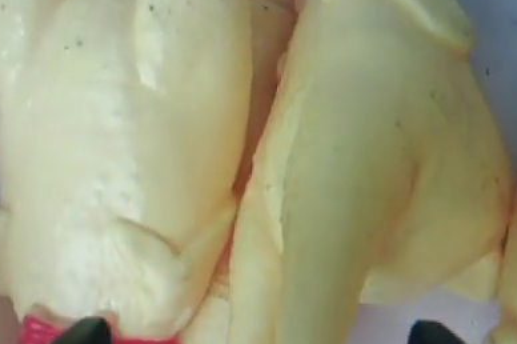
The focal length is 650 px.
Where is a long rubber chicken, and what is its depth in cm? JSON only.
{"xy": [376, 200], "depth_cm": 15.8}
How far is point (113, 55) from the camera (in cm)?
19.0
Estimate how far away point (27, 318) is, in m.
0.202
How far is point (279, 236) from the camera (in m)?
0.192
